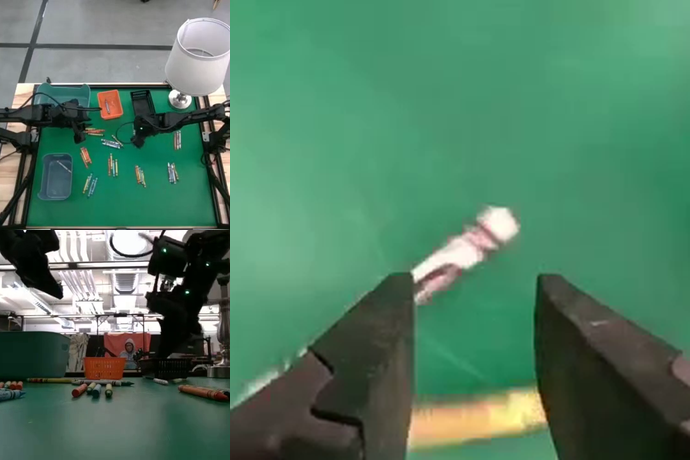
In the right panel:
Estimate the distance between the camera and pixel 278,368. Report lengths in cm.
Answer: 15.9 cm.
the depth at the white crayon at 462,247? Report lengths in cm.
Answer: Roughly 15.9 cm from the viewpoint.
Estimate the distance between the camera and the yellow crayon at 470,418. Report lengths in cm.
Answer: Maybe 16.0 cm.
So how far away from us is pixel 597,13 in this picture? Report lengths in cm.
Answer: The depth is 17.4 cm.
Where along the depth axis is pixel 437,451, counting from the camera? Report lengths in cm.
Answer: Roughly 15.9 cm.
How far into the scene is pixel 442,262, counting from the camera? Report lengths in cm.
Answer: Depth: 15.9 cm.
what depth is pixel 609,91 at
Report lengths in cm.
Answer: 17.2 cm or so.
